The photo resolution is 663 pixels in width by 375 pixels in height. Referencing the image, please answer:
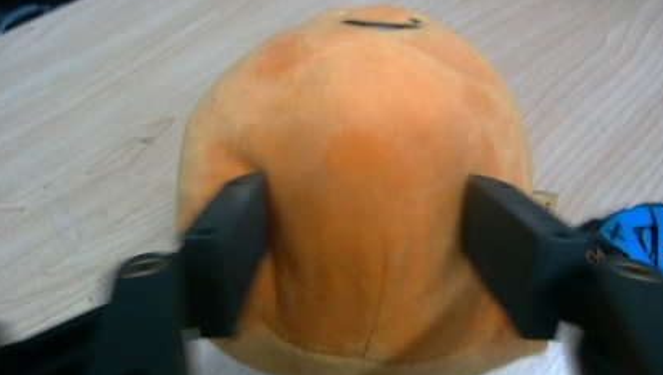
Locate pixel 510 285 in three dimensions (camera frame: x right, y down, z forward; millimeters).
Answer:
(39, 21, 75)

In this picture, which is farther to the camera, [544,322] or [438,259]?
[438,259]

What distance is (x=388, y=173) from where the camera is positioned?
0.092 m

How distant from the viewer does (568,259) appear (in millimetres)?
66

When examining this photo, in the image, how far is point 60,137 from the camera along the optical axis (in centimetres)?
23.5

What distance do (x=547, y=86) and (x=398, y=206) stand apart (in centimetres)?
18.3

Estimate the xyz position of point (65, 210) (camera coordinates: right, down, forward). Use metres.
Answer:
(-0.156, 0.013, 0.204)

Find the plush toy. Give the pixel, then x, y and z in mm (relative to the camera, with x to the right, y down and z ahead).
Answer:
[354,181], at (6, -2, 92)

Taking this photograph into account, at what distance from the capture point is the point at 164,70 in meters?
0.259

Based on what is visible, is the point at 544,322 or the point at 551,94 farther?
the point at 551,94

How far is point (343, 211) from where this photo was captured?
0.301 ft

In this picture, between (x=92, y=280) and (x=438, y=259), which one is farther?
(x=92, y=280)

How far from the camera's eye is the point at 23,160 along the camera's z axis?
22.8 centimetres

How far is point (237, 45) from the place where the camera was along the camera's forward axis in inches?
10.42

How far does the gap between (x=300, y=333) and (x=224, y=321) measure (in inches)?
1.30

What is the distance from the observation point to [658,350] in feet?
0.154

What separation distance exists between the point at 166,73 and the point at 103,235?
128mm

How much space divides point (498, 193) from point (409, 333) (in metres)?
0.044
